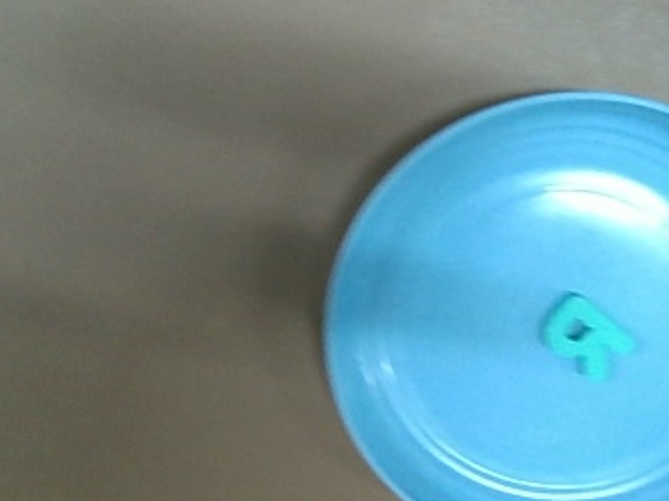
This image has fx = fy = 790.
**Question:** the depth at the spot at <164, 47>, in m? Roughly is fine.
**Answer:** In this image, the depth of the spot at <164, 47> is roughly 0.33 m.

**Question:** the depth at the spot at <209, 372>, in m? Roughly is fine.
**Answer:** In this image, the depth of the spot at <209, 372> is roughly 0.36 m.

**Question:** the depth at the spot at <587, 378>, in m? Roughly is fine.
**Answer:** In this image, the depth of the spot at <587, 378> is roughly 0.33 m.

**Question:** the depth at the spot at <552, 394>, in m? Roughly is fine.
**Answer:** In this image, the depth of the spot at <552, 394> is roughly 0.33 m.

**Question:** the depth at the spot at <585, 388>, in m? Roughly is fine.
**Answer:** In this image, the depth of the spot at <585, 388> is roughly 0.33 m.

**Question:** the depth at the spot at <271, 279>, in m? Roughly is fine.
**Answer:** In this image, the depth of the spot at <271, 279> is roughly 0.34 m.

